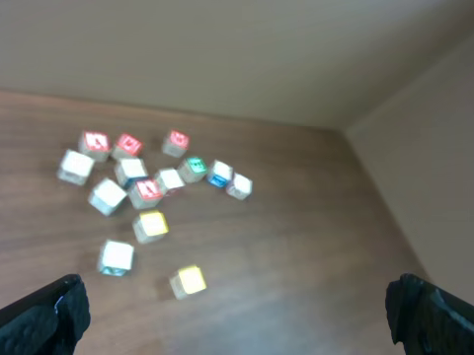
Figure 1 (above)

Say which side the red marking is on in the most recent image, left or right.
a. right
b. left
b
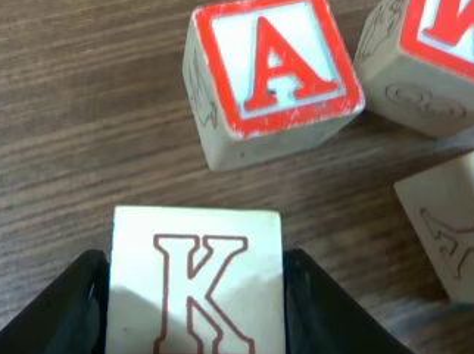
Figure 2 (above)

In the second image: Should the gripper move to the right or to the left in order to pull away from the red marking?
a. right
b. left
b
